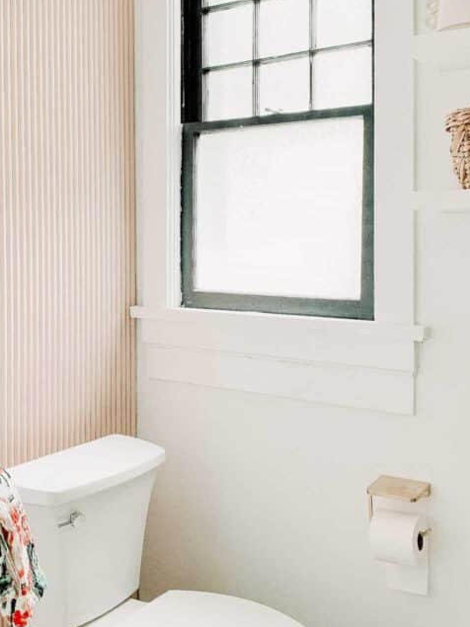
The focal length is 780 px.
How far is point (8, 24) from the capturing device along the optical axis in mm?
1909

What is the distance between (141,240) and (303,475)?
2.74 ft

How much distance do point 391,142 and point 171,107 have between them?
699 mm

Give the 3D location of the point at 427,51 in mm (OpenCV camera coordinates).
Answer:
(405, -553, 1657)

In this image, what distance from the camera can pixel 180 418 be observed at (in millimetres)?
2332

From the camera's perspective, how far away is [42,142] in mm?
2035

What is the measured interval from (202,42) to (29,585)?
1610mm

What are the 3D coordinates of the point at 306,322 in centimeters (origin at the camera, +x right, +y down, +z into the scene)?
(18, 2, 206)

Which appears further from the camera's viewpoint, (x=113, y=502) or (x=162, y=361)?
(x=162, y=361)

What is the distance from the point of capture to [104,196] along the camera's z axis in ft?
7.39

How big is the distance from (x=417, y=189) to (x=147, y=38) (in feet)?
3.10

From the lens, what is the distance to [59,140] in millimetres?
2088

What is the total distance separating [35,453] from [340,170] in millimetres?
1105

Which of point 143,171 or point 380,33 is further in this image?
point 143,171

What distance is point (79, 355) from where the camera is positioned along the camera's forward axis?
220cm

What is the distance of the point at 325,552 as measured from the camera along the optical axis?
2098 mm

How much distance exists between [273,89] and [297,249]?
0.46m

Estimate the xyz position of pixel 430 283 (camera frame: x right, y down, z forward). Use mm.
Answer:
(467, -73, 1909)

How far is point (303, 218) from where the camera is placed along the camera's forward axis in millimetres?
2149

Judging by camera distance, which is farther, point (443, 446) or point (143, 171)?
point (143, 171)

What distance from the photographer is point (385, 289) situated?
6.40 feet
